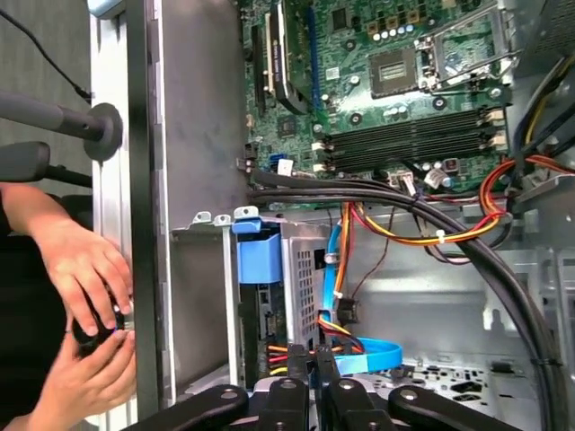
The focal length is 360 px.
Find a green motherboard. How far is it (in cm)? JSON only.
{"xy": [364, 89], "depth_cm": 33.8}
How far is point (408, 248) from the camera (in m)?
0.334
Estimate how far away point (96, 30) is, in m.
0.523
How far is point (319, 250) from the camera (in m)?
0.283
